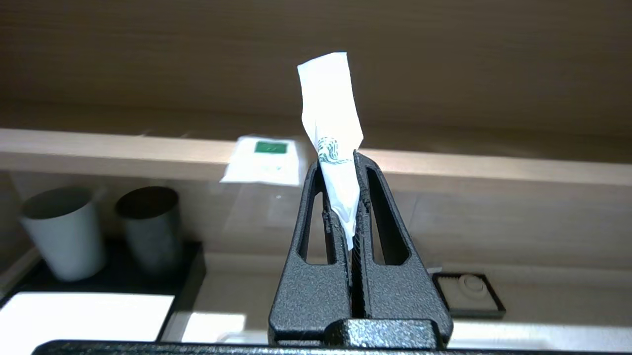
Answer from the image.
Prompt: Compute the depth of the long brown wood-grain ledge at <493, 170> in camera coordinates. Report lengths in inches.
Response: Approx. 13.9 in

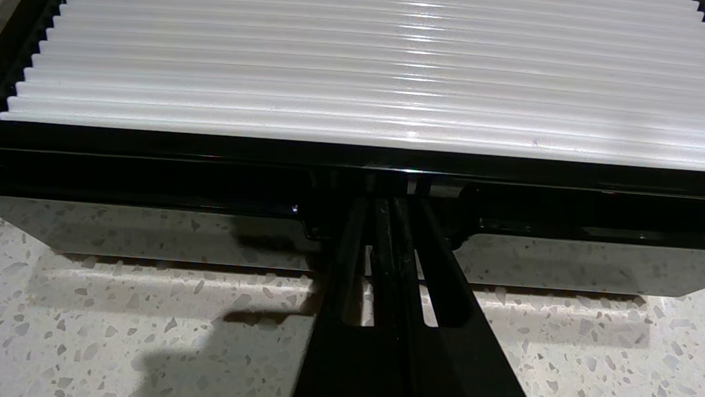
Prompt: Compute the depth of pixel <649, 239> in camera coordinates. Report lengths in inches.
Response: Approx. 4.6 in

